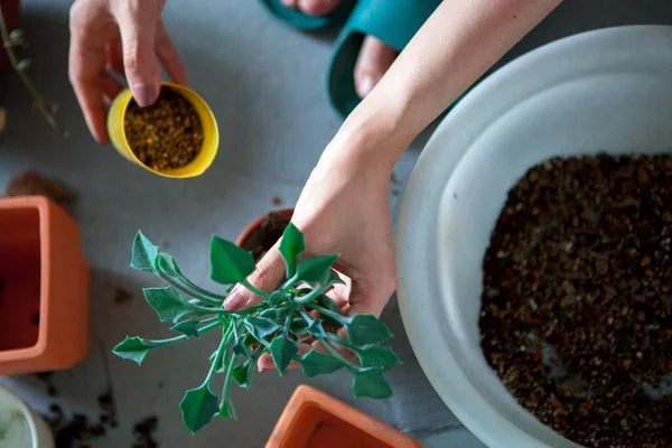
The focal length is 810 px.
Quick one: depth of point (626, 314) (centimeters)? No need to be exact.
~75 cm

What's the z-distance of the plant cutting at (259, 323) from the camera (centimeters)? No need to be exact.
~51 cm

I need the actual distance from point (372, 159) to the plant cutting at (259, 323), not the on-screen one. (Unit: centimeters) No need to be exact.
~18 cm

